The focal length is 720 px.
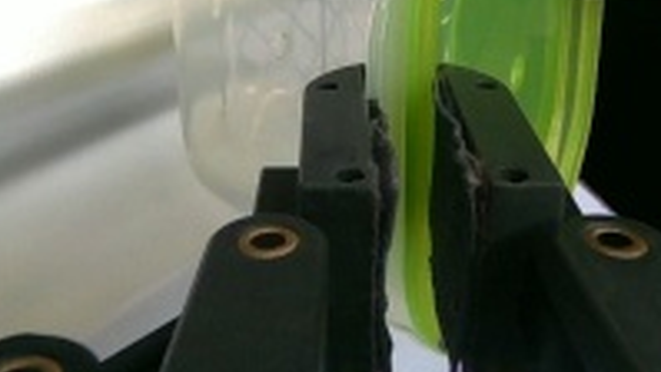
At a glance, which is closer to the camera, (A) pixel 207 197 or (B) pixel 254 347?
(B) pixel 254 347

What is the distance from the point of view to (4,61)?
14.77 inches

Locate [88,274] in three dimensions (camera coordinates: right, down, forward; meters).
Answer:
(-0.109, 0.039, 0.331)

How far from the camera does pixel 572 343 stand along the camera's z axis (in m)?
0.07

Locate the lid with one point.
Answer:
[493, 21]

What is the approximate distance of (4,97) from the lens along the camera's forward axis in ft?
1.19

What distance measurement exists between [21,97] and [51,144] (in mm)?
32

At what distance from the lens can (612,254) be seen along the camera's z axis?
0.07 metres

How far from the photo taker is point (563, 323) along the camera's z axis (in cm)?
6.9

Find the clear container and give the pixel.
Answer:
(283,41)

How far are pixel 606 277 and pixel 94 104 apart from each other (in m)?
0.36

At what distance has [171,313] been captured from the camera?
1.148 ft

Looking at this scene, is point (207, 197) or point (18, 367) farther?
point (207, 197)

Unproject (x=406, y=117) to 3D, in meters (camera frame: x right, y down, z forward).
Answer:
(0.011, -0.010, 0.103)

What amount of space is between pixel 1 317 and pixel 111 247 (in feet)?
0.19

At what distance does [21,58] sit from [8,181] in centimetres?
8.0

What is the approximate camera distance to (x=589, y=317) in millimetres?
63

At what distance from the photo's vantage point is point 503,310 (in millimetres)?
79
